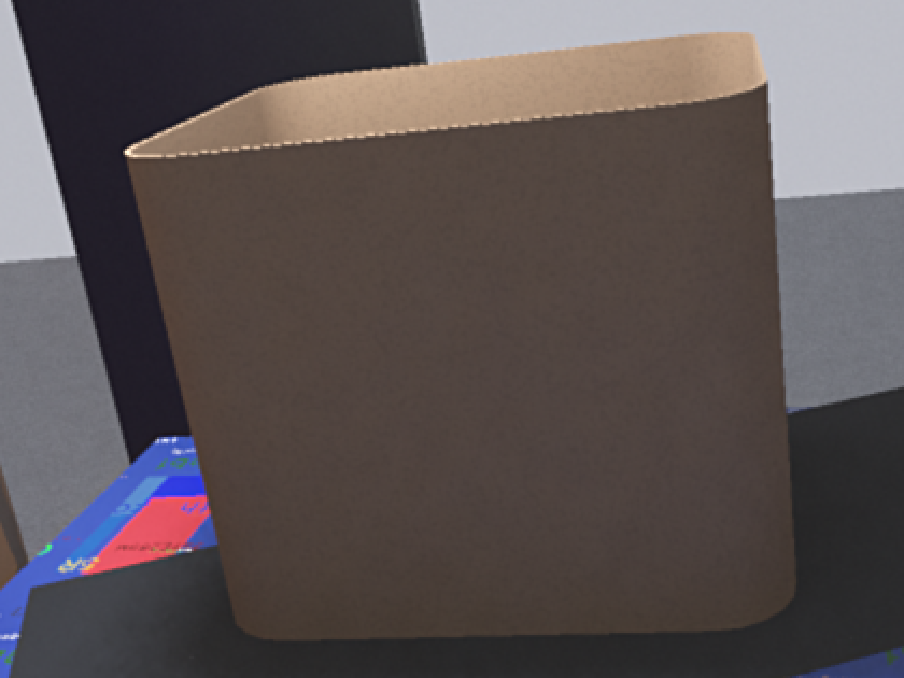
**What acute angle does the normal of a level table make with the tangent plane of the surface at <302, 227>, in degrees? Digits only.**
0

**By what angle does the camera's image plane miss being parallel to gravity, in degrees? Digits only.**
19

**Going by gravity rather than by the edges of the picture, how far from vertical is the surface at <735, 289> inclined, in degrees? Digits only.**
0

